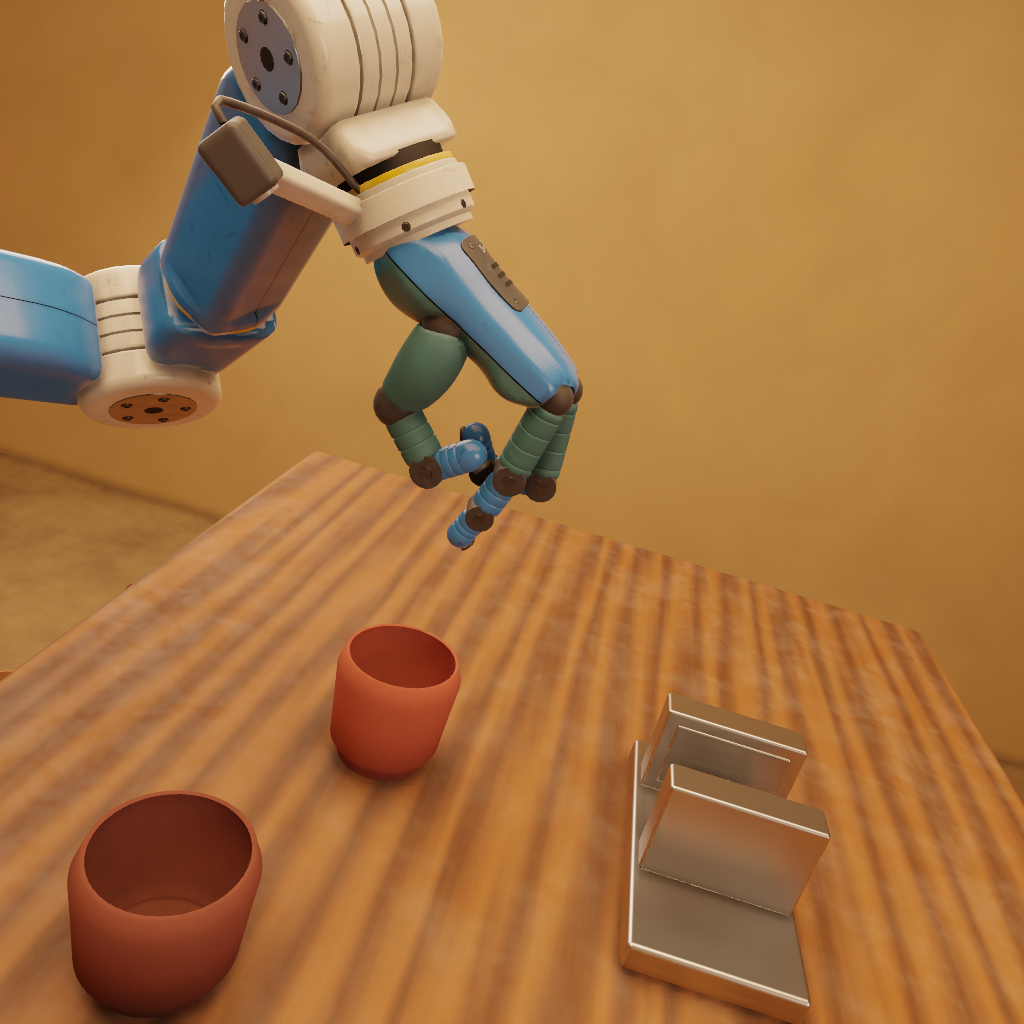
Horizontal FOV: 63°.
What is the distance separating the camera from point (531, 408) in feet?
1.253

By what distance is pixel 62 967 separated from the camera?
1.463ft

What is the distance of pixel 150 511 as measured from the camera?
2.547 meters

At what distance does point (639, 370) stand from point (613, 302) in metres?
0.193

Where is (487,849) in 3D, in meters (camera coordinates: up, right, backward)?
(-0.240, -0.017, -0.597)

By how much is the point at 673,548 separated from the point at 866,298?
0.827 meters

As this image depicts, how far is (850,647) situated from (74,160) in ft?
7.665

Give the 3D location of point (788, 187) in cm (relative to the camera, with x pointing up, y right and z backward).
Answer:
(78.9, 67.2, -203.7)

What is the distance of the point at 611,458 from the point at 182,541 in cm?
126.1

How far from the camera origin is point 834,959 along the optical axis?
23.01 inches

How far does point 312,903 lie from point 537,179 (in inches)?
76.52

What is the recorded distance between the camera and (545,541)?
1.118 meters

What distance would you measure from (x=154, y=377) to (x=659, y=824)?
1.492ft

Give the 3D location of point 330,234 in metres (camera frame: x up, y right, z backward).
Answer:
(0.746, -0.488, -2.252)

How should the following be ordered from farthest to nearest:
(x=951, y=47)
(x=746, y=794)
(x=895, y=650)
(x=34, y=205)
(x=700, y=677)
(x=34, y=205)
(x=951, y=47)
(x=895, y=650)
(x=700, y=677)
(x=746, y=794)

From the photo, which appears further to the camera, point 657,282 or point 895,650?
point 657,282

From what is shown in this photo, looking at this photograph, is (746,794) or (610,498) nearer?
(746,794)

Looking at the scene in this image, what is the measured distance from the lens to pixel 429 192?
356 mm

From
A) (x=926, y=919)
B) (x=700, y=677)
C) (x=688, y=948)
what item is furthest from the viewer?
(x=700, y=677)

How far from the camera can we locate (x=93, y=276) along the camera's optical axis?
570mm

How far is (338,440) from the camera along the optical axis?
2.455 meters

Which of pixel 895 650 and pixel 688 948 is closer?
pixel 688 948

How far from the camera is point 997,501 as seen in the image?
221.5 centimetres
